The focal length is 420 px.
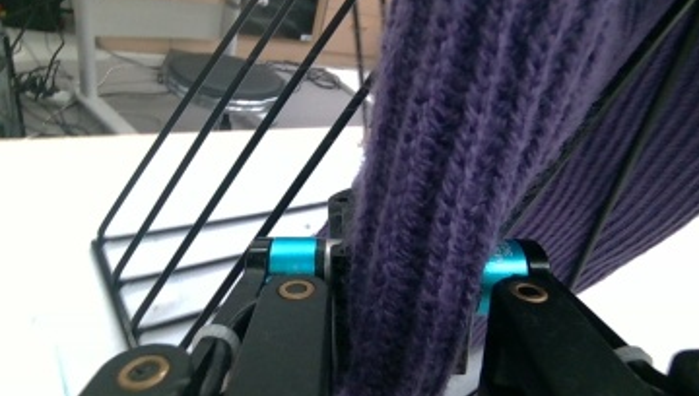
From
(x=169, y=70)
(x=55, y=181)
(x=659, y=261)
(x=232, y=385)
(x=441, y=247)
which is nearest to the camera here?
(x=232, y=385)

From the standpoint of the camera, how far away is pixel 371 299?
0.263ft

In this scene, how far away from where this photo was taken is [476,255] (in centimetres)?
7.3

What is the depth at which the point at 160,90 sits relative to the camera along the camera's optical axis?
78.70 inches

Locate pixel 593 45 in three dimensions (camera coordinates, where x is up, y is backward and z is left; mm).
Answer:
(24, -66, -38)

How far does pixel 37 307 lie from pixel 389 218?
0.596 ft

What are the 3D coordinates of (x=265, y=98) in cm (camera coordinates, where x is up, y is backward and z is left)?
(26.2, -110.8, 22.2)

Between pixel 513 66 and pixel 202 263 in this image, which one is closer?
pixel 513 66

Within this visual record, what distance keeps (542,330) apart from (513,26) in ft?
0.150

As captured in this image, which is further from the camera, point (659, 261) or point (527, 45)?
point (659, 261)

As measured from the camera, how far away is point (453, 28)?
64mm

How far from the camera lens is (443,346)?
7.8 cm

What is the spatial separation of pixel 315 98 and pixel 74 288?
2338 mm

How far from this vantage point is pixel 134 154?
31.2cm

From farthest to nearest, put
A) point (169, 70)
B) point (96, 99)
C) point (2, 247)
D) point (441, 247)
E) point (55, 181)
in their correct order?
point (96, 99), point (169, 70), point (55, 181), point (2, 247), point (441, 247)

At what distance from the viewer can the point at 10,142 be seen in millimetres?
281

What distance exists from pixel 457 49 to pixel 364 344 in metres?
0.056

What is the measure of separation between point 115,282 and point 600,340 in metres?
0.202

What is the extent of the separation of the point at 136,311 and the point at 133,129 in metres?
1.511

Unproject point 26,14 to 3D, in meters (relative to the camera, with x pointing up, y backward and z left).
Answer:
(0.928, -2.116, 1.635)

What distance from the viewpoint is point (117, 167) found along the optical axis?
0.287 metres

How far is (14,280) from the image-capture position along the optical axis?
188mm

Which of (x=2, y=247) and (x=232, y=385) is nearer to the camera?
(x=232, y=385)
